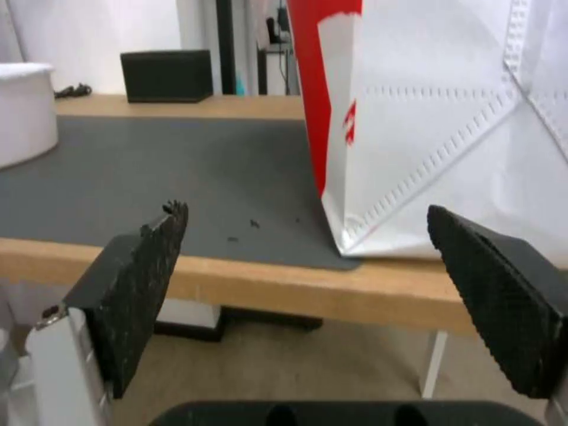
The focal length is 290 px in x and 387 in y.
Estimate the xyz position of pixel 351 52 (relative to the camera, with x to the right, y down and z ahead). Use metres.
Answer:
(0.046, -0.084, 0.200)

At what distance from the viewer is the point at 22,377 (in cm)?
6.5

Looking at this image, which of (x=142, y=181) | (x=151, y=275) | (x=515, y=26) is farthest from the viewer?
(x=142, y=181)

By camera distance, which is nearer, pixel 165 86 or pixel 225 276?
pixel 225 276

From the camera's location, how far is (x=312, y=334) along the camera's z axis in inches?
50.65

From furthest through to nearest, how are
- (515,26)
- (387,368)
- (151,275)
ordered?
(387,368)
(515,26)
(151,275)

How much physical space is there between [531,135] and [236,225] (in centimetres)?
25.2

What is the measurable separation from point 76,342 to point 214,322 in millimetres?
1253

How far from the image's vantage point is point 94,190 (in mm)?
382

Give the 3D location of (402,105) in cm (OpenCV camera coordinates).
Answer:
(8.4, -5.8, 20.3)

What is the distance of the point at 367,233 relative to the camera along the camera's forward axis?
23.6cm

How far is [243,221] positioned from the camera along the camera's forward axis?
31.2 cm

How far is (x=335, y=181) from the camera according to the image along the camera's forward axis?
0.771 ft

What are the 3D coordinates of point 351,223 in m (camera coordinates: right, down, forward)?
(0.055, 0.006, 0.237)

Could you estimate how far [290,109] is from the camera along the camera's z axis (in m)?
0.694

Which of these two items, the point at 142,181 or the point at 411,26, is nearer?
the point at 411,26

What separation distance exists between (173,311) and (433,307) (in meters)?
1.241

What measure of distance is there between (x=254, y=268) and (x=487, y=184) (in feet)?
0.613

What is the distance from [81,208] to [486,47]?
415mm

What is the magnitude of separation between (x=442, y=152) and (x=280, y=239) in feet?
0.487

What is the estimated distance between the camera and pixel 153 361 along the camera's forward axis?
1.200m

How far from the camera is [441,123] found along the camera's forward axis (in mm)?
202

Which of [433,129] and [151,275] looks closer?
[151,275]
